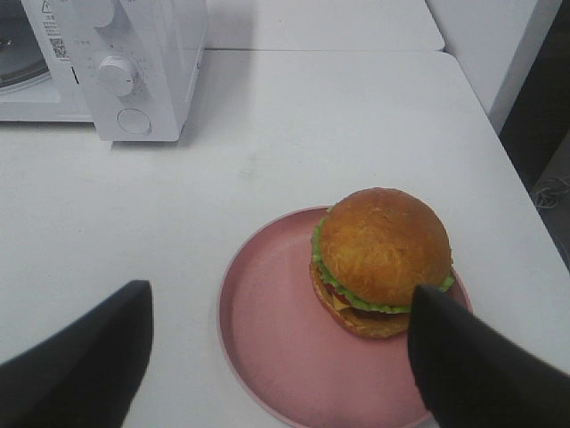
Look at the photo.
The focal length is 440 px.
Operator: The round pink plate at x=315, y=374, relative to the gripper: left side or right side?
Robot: Right.
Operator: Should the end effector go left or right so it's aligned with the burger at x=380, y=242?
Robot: Right.
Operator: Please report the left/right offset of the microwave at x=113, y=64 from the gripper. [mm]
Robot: Left: 159 millimeters.
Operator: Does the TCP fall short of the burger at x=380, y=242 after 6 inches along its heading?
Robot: Yes.
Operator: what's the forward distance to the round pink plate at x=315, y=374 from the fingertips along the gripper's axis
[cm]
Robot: About 17.2 centimeters.
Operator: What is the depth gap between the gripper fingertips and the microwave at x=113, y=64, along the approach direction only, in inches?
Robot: About 13.9 inches.
